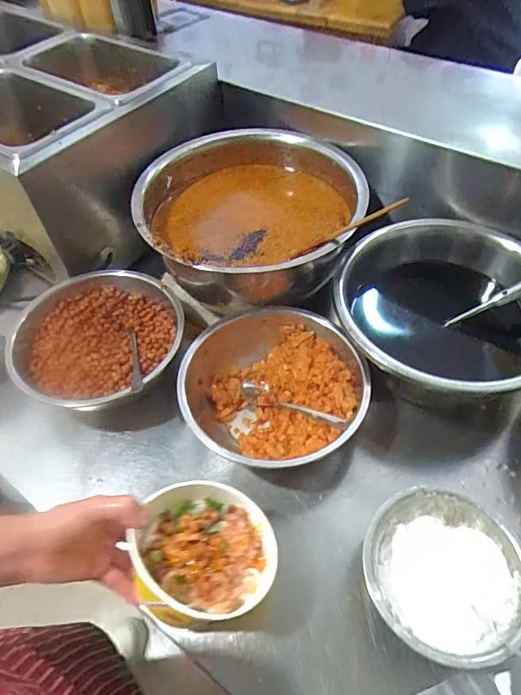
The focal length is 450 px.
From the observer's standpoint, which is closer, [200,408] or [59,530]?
[59,530]

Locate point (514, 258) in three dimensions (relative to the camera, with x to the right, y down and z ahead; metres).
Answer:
(0.309, -0.109, 0.554)

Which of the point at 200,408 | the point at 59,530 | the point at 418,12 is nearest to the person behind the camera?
the point at 59,530

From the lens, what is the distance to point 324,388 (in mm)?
537

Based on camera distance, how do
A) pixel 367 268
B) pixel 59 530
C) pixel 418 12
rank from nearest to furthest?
pixel 59 530 → pixel 367 268 → pixel 418 12

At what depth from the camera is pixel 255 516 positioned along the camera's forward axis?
43.4 centimetres

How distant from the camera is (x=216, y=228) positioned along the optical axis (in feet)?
2.343

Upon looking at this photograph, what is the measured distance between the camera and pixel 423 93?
1.383 meters

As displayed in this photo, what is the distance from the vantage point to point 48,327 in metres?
0.612

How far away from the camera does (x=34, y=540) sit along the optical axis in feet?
1.190

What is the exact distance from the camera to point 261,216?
73.4cm

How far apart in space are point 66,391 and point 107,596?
31.02 inches

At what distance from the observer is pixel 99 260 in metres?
0.707

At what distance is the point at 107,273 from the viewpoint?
25.60 inches

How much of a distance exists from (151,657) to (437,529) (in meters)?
0.989

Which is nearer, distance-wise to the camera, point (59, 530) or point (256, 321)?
point (59, 530)

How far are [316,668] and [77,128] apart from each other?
0.666 meters

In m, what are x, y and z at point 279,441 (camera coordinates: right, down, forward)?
(0.023, 0.114, 0.549)

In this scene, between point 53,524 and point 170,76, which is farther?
point 170,76

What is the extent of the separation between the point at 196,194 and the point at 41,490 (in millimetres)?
475

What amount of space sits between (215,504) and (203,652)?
0.136 m

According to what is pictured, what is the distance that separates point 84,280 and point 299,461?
40.8 centimetres

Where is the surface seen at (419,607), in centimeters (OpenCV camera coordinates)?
(15.1, 24.7, 43.1)
